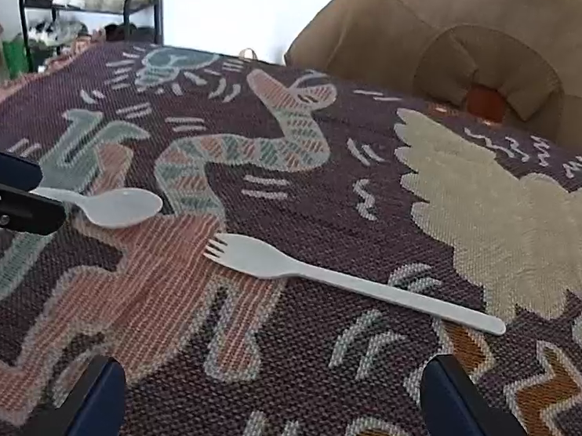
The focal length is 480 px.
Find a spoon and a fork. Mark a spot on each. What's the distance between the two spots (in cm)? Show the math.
Spoon: at (117, 209), depth ≈ 28.9 cm
Fork: at (248, 255), depth ≈ 28.1 cm
Offset across the image ≈ 8.6 cm
Depth offset = 28.9 - 28.1 = 0.8 cm
Distance = √(offset across the image² + depth offset²) = √(8.6² + 0.8²) = 8.6 cm
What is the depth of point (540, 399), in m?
0.22
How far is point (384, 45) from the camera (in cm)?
61.0
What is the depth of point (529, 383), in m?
0.23
